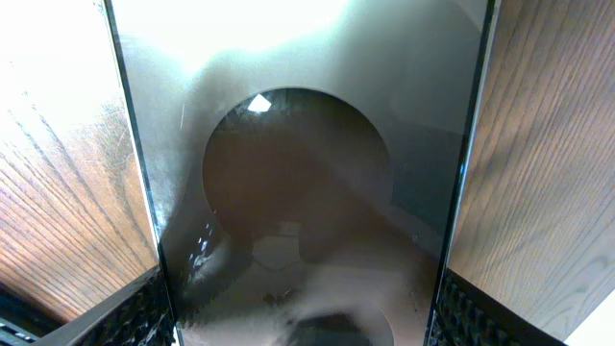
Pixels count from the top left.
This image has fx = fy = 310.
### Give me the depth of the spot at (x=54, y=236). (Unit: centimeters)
23.8 cm

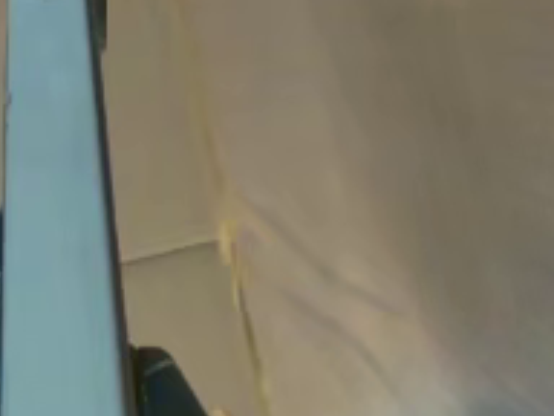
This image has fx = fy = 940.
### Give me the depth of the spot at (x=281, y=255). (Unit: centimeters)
76.3 cm

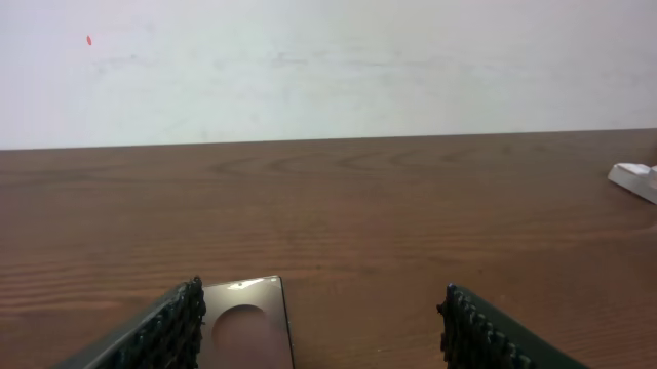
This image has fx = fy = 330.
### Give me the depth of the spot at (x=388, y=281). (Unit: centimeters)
33.5 cm

